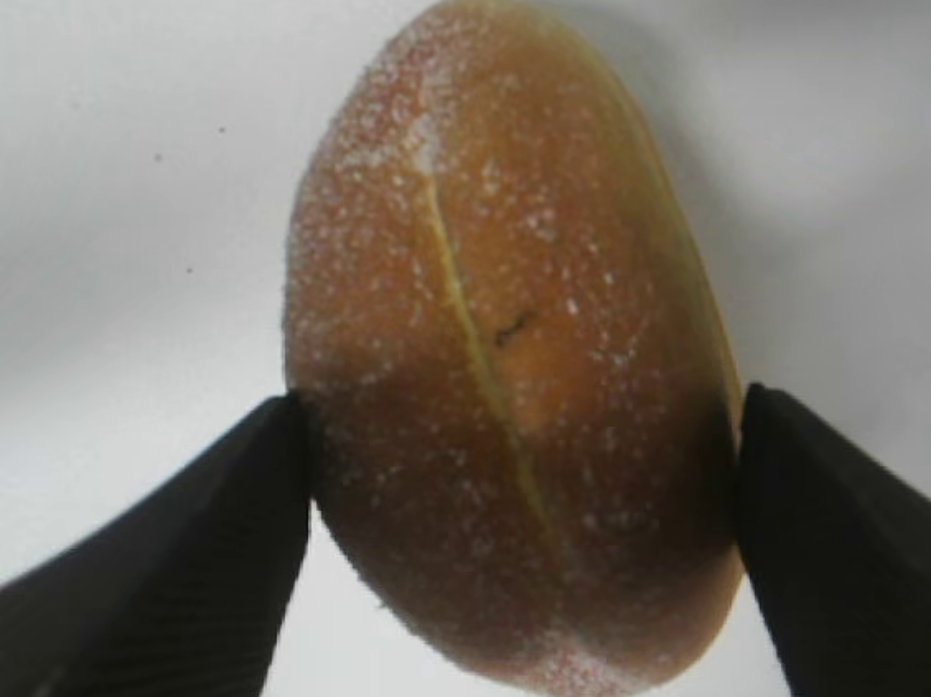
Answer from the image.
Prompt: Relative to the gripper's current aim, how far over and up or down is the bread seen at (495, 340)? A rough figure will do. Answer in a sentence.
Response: Jog 0 cm to the left and 2 cm up.

